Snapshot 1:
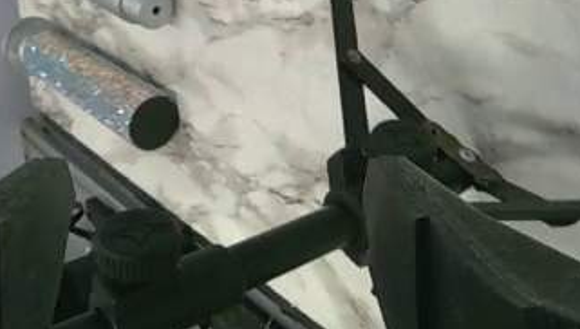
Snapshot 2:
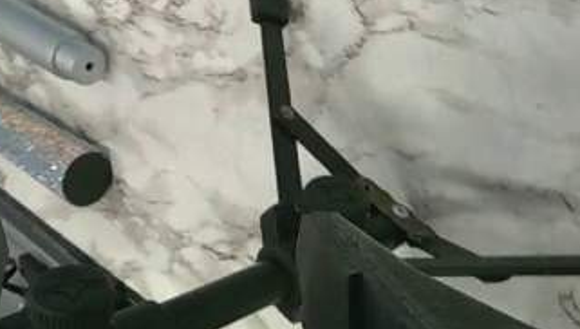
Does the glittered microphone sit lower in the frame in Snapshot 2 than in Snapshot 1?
yes

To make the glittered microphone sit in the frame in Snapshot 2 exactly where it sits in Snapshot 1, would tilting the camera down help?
yes

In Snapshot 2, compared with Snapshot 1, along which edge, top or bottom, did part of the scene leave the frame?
bottom

